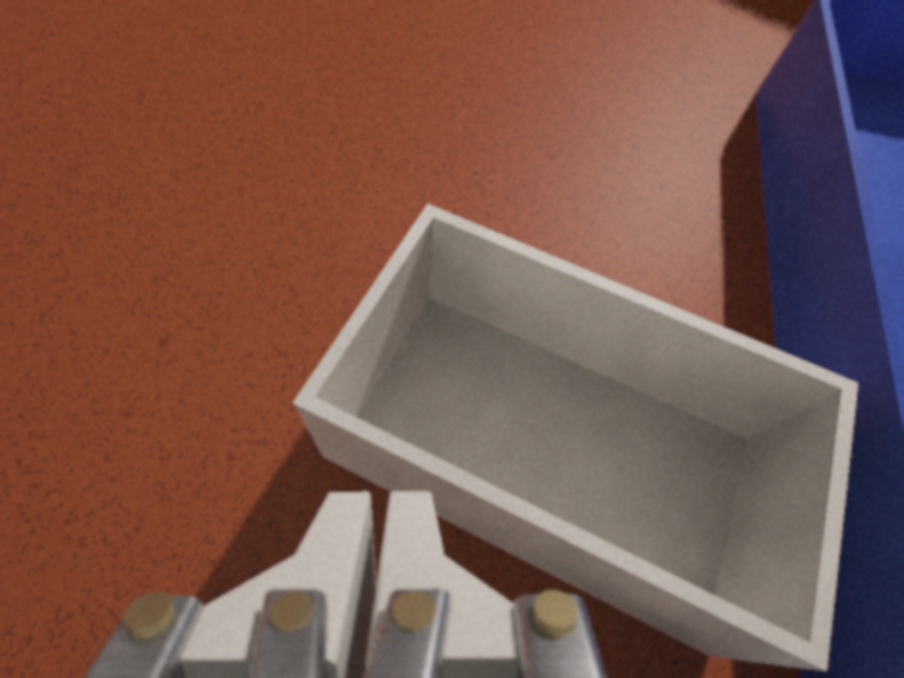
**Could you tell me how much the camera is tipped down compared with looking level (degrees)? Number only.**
62

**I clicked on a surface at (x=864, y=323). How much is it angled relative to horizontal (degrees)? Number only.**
90

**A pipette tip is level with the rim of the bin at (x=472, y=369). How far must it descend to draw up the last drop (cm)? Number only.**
4

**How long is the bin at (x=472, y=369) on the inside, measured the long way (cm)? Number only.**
11

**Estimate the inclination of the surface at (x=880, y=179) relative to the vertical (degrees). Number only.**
90

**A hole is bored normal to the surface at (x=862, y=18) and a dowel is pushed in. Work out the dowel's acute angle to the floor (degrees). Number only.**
0

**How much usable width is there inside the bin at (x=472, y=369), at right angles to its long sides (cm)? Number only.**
6

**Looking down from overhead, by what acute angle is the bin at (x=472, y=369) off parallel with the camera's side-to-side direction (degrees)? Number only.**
26

